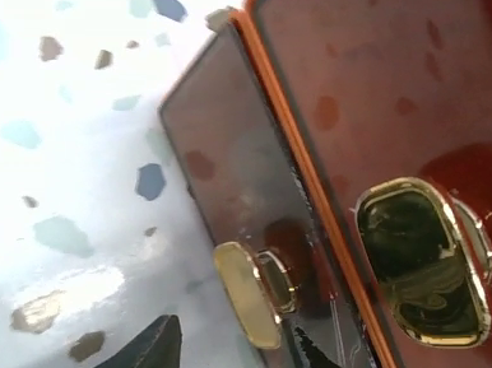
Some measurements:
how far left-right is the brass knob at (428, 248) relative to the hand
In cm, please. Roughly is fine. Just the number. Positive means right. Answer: 4
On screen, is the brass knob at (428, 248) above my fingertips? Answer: yes
